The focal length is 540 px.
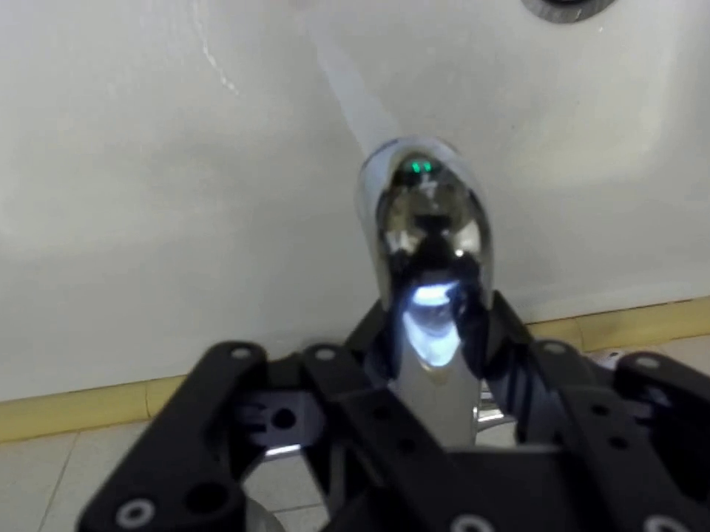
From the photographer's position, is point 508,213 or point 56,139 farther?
point 508,213

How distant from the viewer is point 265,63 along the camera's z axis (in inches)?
18.08

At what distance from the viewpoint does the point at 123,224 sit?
1.660ft

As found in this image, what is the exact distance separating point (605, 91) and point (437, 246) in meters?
0.466

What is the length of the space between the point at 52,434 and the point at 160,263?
0.170 meters

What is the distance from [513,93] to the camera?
0.502 m

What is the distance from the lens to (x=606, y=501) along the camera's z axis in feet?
0.246

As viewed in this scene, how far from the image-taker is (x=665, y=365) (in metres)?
0.123

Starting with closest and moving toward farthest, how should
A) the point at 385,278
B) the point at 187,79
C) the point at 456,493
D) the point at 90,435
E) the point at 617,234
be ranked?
the point at 456,493 < the point at 385,278 < the point at 90,435 < the point at 187,79 < the point at 617,234

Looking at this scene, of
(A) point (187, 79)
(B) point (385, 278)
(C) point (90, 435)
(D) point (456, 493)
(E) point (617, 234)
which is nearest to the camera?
(D) point (456, 493)

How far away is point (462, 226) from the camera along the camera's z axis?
0.130 m

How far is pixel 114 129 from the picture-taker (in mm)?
465

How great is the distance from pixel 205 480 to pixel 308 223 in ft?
1.475

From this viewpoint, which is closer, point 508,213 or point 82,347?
point 82,347

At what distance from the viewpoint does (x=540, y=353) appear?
126 mm

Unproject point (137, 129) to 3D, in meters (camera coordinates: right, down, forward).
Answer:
(-0.191, -0.120, 0.469)

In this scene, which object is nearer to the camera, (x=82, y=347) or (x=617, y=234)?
(x=82, y=347)

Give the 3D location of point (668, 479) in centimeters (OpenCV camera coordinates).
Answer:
(4.6, 3.1, 8.1)

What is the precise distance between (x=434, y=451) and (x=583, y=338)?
1.275ft

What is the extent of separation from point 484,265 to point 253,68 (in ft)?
1.262

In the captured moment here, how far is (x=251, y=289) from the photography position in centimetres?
47.0

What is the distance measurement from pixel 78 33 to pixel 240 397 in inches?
17.00

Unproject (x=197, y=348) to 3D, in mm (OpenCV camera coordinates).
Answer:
(-121, 63, 412)
